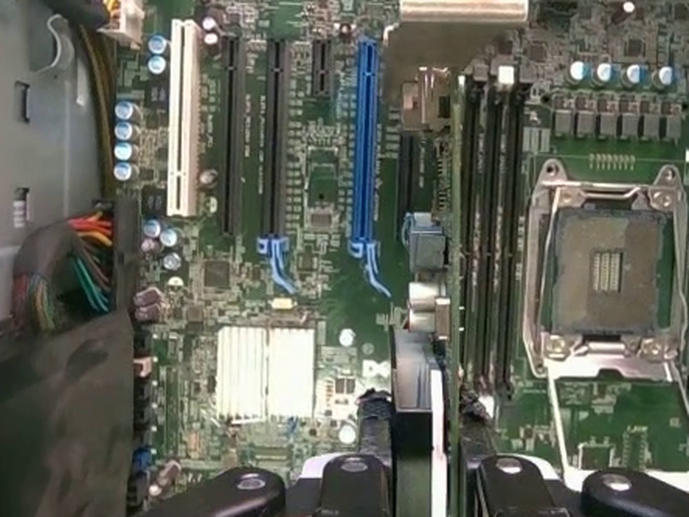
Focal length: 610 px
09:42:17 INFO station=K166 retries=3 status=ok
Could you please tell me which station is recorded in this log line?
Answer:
The station recorded is K166.
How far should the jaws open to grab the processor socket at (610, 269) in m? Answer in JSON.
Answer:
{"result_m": 0.076}
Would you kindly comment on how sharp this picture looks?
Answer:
The picture is slightly soft, though the main parts can still be made out.
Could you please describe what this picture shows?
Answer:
A black gripper holds a circuit card edge-on above a green computer motherboard with expansion slots, a pale finned heatsink and a processor socket.
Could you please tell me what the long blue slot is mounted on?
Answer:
A green circuit board
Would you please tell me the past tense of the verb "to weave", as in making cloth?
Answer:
Wove
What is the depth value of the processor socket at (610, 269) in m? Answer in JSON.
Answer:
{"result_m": 0.288}
